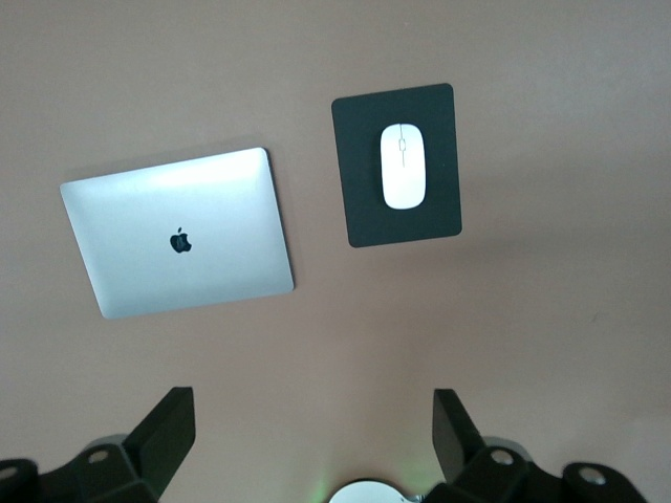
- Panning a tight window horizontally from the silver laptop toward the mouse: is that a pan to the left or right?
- right
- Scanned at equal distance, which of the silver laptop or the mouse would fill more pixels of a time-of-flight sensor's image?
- the silver laptop
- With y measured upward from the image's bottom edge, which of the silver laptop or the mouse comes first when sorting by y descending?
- the mouse
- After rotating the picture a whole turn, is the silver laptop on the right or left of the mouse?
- left
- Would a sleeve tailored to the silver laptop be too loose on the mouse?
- yes
